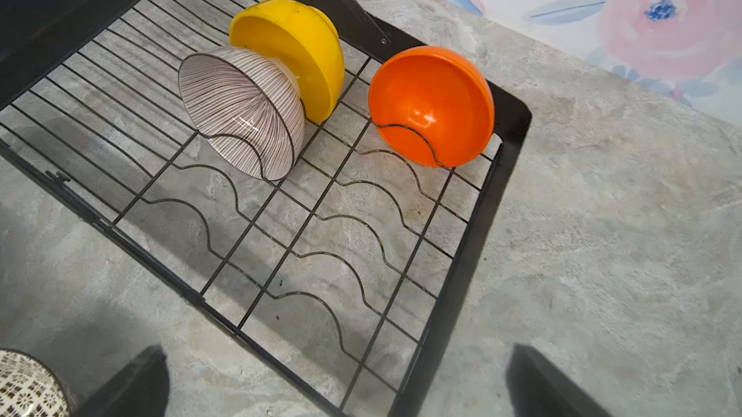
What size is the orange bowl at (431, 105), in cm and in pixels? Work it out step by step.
True size ~ 11.1 cm
Edge pixels: (398, 54), (468, 162)
Size in pixels = sqrt((468 - 398)**2 + (162 - 54)**2) = 129 px
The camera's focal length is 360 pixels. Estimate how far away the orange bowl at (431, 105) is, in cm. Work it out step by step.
Depth = focal length * true size / size in pixels = 360 * 11.1 / 129 = 31.0 cm
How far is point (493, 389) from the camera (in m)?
0.291
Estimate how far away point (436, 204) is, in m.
0.331
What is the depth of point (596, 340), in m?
0.316
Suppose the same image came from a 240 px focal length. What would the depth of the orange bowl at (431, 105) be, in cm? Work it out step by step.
Depth = focal length * true size / size in pixels = 240 * 11.1 / 129 = 20.7 cm
